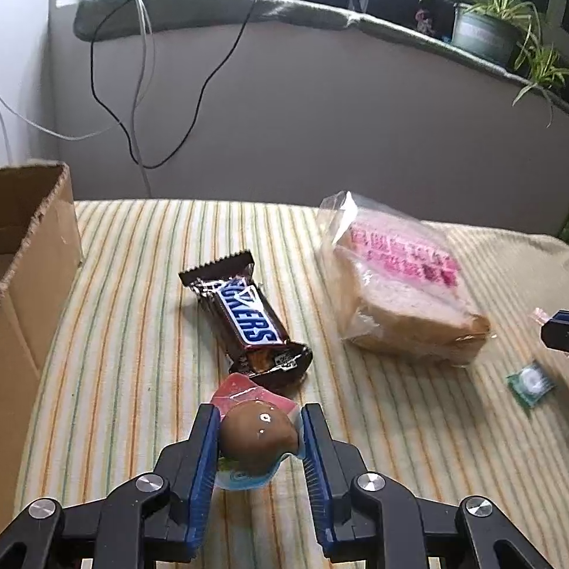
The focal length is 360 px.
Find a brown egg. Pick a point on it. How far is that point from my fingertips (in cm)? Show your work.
Where the fingertips would meet: pixel (259, 417), depth ~ 13.1 cm
Brown egg: pixel (255, 433), depth ~ 10.6 cm
Ahead = object depth - fingertip depth = 10.6 - 13.1 = -2.5 cm
Right of the fingertips ~ -0.1 cm
Down from the fingertips ~ -0.1 cm
Straight-line distance = sqrt(ahead**2 + right**2 + down**2) = sqrt((-2.5)**2 + (-0.1)**2 + (-0.1)**2) = 2.5 cm
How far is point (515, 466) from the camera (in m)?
0.146
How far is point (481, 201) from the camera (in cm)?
63.8
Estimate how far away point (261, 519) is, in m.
0.123
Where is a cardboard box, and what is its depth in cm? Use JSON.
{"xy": [1, 232], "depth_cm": 18.9}
